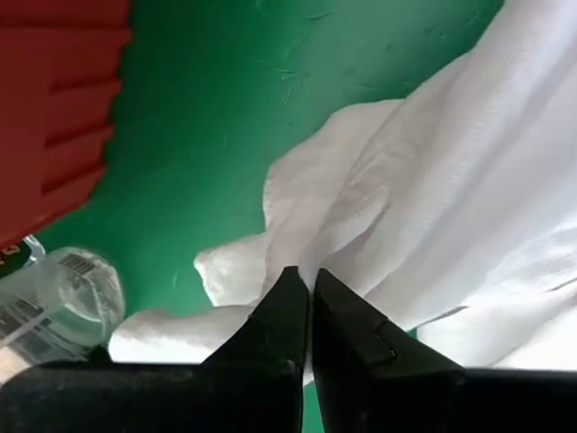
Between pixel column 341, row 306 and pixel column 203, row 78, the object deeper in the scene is pixel column 203, row 78.
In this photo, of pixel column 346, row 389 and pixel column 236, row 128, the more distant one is pixel column 236, row 128.
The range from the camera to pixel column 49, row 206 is 240 mm.
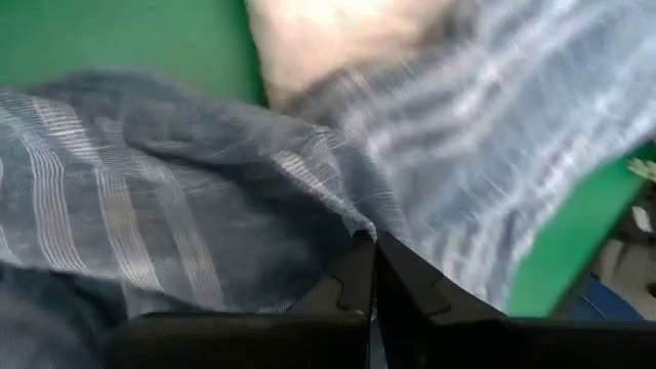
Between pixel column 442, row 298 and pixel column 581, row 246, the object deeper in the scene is pixel column 581, row 246.
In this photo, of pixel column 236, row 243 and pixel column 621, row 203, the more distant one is pixel column 621, row 203.
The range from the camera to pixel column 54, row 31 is 133 mm.
